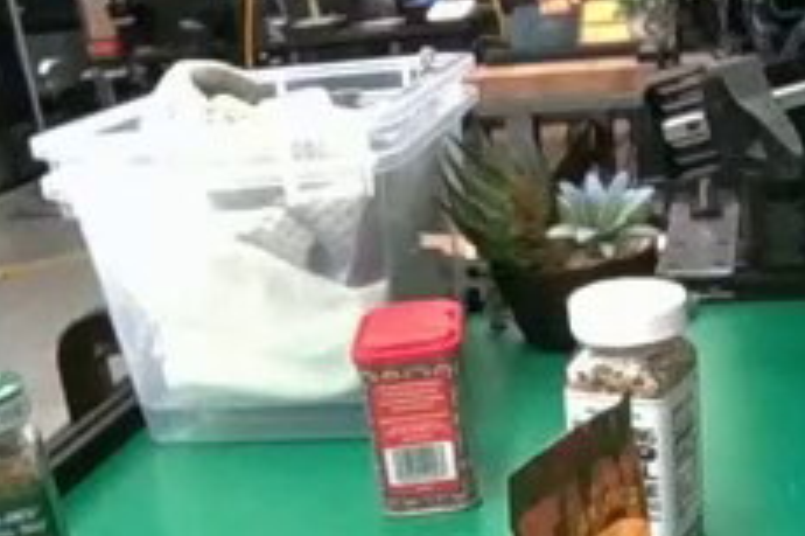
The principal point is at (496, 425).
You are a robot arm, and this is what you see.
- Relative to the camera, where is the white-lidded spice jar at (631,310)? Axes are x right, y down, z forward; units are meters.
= 0.050, -0.043, 0.423
